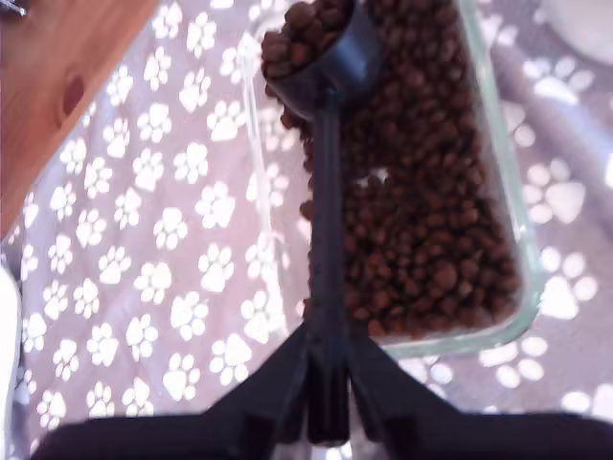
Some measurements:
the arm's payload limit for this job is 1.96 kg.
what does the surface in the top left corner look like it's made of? it looks like it's made of wood.
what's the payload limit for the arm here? the payload limit is 1.96 kg.
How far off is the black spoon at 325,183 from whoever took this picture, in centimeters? About 13.3cm
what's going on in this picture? a gripper is holding a black scoop full of small brown pellets above a clear container of the same pellets, on a cloth with a white paw print pattern.
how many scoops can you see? there's just one scoop.
